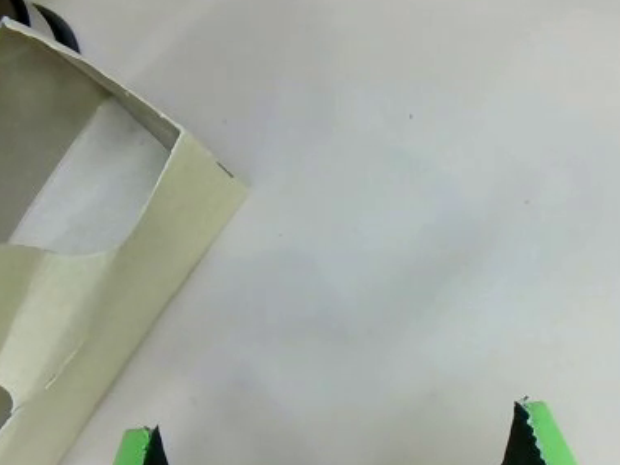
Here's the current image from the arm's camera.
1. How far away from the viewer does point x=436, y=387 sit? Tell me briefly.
Looks like 0.229 m.
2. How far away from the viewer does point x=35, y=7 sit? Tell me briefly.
Looks like 0.255 m.
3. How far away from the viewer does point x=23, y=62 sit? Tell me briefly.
Looks like 0.203 m.
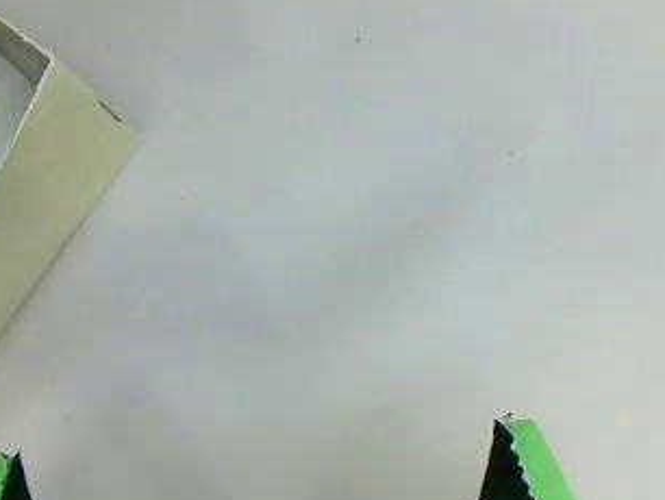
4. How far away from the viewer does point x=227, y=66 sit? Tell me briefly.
Looks like 0.246 m.
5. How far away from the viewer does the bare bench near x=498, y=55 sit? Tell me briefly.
Looks like 0.246 m.
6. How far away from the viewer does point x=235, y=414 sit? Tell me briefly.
Looks like 0.238 m.
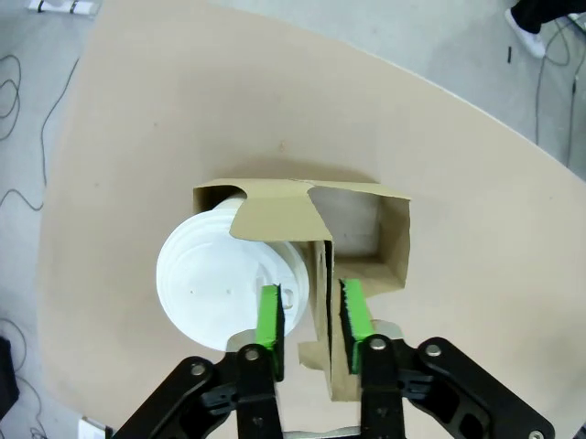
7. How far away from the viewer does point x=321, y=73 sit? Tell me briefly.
Looks like 0.326 m.
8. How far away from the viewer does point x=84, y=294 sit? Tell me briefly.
Looks like 0.364 m.
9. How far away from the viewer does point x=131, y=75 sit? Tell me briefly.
Looks like 0.318 m.
